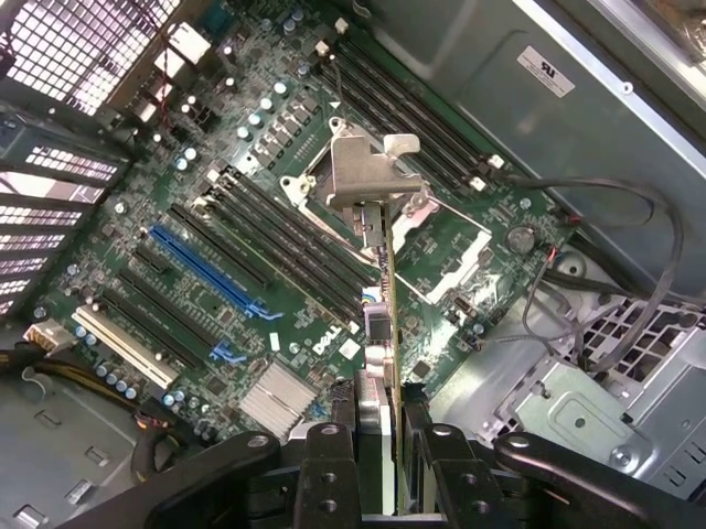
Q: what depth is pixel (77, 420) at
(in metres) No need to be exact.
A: Depth: 0.29 metres.
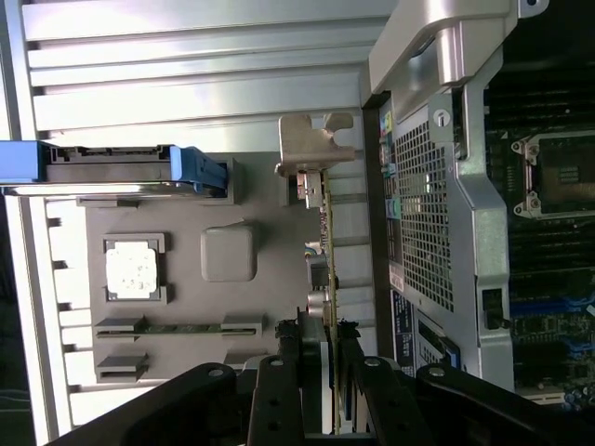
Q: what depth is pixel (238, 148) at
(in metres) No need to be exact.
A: Depth: 0.33 metres.
